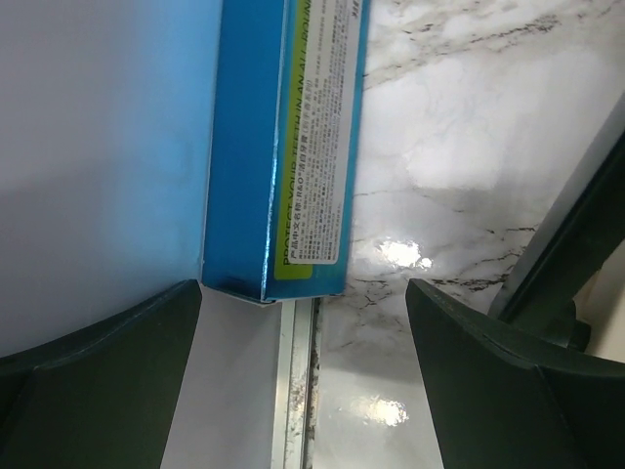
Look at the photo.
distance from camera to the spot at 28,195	97 mm
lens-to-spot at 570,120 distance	144 mm
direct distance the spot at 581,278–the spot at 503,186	59 mm
